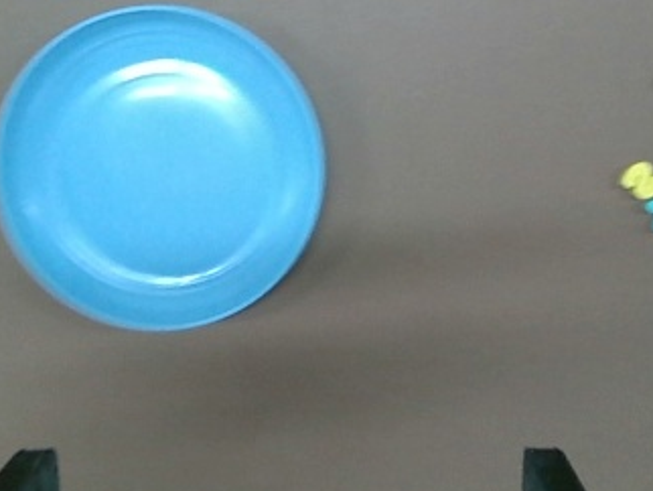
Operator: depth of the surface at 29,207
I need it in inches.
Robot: 19.2 in.
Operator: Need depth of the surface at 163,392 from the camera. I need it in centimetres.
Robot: 53.0 cm, roughly.
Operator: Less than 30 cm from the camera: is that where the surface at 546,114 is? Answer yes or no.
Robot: No
